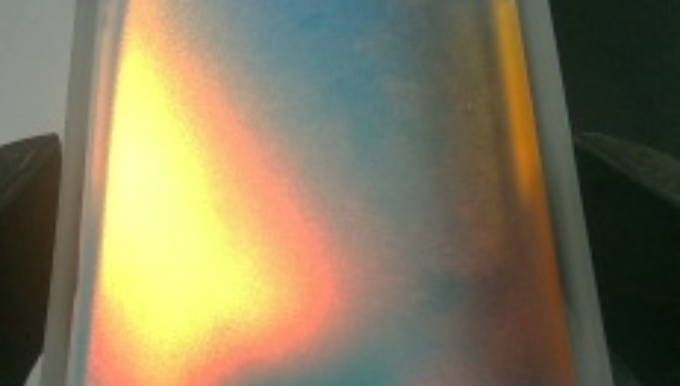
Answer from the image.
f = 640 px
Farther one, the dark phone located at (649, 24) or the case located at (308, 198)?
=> the dark phone
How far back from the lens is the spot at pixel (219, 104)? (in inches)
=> 3.5 inches
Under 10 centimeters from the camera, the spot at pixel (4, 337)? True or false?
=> true
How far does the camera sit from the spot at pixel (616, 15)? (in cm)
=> 18.1 centimeters
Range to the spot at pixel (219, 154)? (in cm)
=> 8.7 centimeters
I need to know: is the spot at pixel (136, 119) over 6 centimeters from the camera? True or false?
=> true
